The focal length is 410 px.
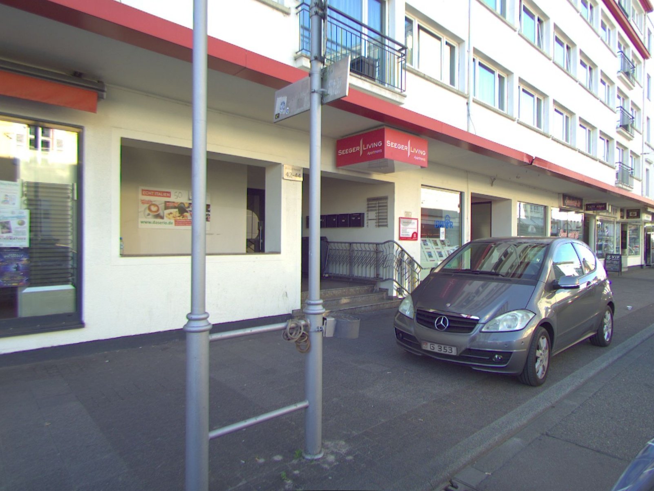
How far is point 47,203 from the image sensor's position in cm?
500

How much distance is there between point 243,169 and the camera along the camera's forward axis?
1059cm

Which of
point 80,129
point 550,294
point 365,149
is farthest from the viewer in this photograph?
point 365,149

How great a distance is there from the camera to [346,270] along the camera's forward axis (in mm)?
10196

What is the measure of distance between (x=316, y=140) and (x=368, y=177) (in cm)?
602

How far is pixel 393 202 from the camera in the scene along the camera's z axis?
9049mm

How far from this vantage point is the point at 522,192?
43.6ft

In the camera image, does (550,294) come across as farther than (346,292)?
No

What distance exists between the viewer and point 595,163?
721 inches

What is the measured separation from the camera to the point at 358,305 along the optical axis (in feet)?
26.6

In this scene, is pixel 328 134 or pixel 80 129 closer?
pixel 328 134

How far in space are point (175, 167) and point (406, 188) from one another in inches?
195

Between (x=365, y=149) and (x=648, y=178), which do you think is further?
(x=648, y=178)

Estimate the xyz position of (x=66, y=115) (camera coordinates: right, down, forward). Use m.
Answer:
(-3.14, -1.50, 4.94)

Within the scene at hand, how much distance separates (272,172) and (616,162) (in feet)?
68.3

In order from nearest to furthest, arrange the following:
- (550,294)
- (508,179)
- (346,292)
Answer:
(550,294) < (346,292) < (508,179)

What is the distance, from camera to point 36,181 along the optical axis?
193 inches

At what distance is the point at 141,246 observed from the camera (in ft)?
24.3

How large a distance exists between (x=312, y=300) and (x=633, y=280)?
14641 millimetres

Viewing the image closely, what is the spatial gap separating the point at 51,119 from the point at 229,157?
2485mm

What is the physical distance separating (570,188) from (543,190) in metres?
1.36

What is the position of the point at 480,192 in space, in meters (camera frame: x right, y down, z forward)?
(4.60, -1.51, 12.06)

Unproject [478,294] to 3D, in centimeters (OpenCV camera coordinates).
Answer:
(170, 53, 452)
